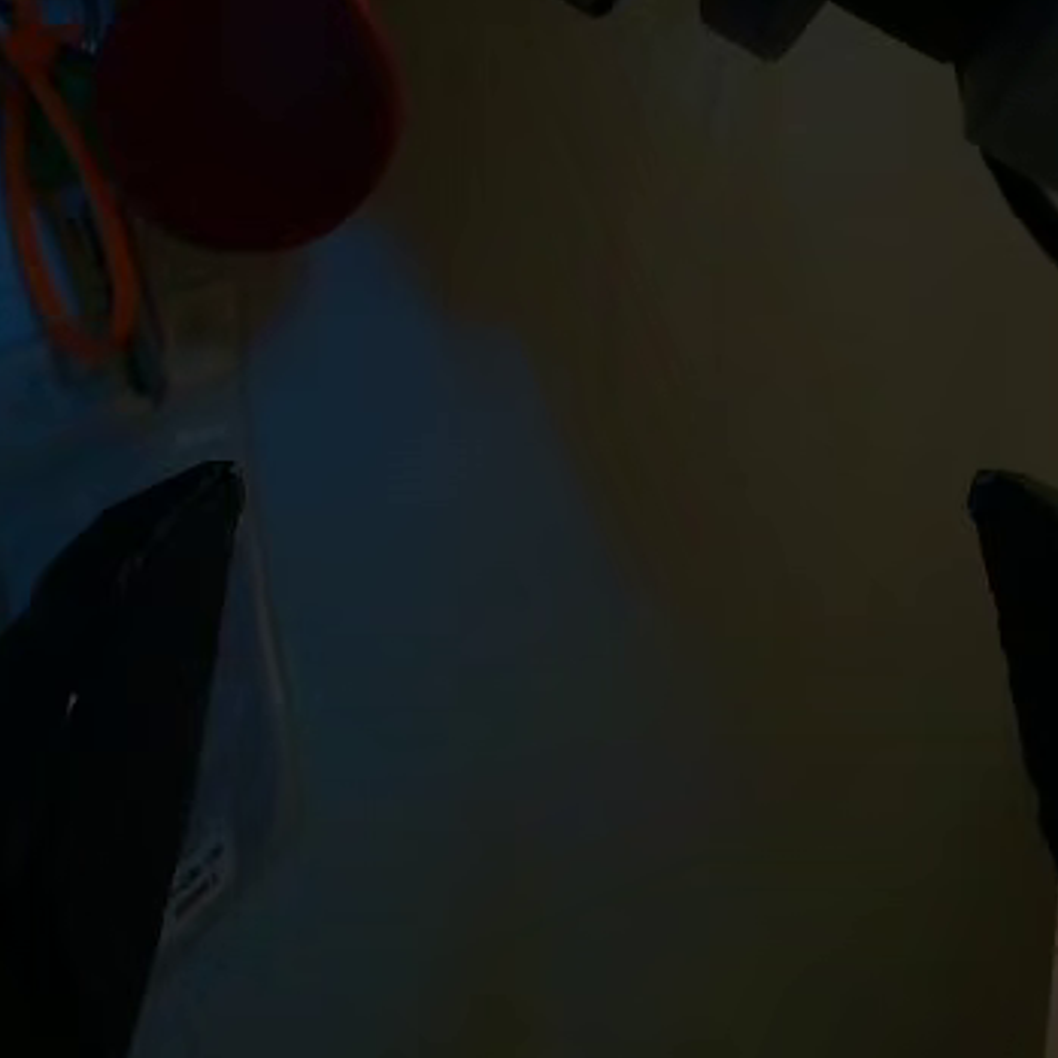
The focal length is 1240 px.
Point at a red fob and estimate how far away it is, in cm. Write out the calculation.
Position in the image: (241, 65)
Edges: (128, 7), (395, 143)
Size in pixels = sqrt((395 - 128)^2 + (143 - 7)^2) = 300 px
Physical size ≈ 3.6 cm
Distance from the camera = focal length * physical size / size in pixels = 1240 * 3.6 / 300 = 14.9 cm
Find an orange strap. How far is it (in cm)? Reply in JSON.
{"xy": [31, 153], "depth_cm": 15.7}
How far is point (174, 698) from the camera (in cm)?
9.3
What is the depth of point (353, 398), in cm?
20.0
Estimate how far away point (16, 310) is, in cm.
15.9
